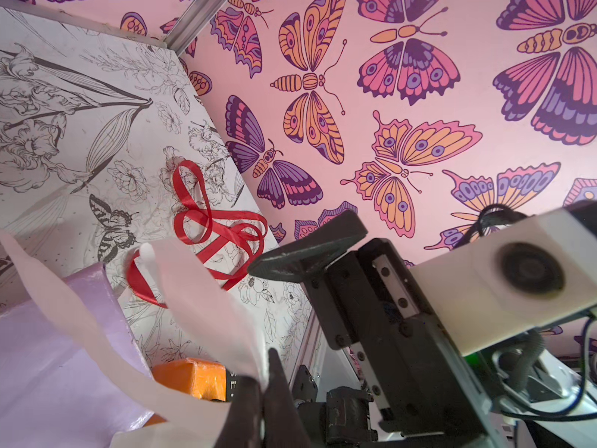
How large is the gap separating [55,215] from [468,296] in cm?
38.1

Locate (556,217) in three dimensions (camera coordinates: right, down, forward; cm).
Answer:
(9.9, -0.3, 11.3)

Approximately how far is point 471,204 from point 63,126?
0.71 m

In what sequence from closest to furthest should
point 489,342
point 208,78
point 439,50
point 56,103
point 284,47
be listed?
point 489,342 → point 56,103 → point 439,50 → point 284,47 → point 208,78

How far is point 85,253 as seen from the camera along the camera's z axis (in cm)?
26.5

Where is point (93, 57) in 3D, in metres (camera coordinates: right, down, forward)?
(-0.331, -0.253, 0.358)

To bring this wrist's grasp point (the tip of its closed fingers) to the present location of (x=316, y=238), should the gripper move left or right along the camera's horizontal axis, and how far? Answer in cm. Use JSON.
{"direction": "right", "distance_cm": 2.3}

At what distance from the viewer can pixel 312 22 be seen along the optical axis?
506 millimetres

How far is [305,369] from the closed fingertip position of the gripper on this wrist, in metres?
0.53

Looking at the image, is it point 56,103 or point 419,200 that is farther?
point 419,200

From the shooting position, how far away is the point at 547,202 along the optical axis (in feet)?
1.73

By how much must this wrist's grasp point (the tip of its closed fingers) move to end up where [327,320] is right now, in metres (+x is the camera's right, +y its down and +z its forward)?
(0.033, 0.017, 0.095)

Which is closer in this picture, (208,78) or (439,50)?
(439,50)

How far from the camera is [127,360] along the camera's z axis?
205mm

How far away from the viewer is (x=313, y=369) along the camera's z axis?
598mm

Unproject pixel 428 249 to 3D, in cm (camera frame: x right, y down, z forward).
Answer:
(28.7, 5.4, 61.8)

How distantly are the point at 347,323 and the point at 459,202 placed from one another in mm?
490

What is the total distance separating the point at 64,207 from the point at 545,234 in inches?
15.79

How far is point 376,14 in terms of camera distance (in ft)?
1.57

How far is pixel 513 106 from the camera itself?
1.601 ft

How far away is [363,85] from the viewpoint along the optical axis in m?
0.53

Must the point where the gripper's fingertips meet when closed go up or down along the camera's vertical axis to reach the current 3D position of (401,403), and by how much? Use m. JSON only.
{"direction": "down", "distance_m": 0.049}

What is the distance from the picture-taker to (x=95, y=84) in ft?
1.14

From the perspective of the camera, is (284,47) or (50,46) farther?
(284,47)

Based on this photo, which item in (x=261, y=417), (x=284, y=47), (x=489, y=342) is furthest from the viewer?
(x=284, y=47)

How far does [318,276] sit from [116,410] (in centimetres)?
19.4

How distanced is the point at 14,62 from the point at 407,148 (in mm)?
640
